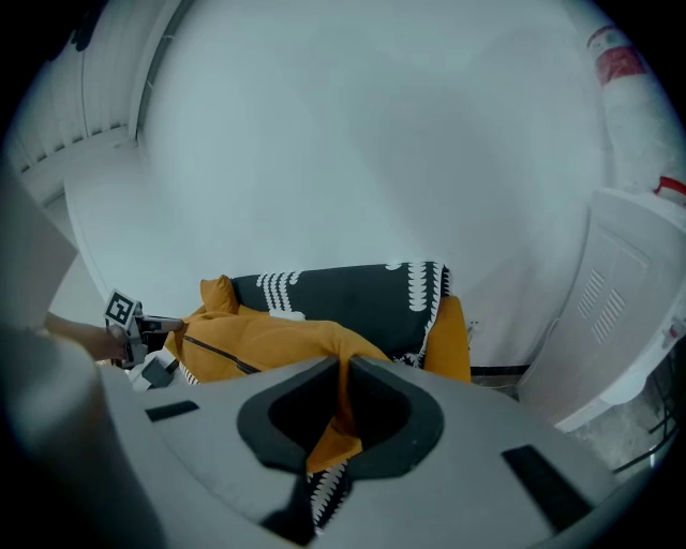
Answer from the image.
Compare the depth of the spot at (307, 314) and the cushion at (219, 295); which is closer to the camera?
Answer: The spot at (307, 314)
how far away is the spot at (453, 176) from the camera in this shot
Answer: 285 mm
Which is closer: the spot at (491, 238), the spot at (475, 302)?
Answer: The spot at (491, 238)
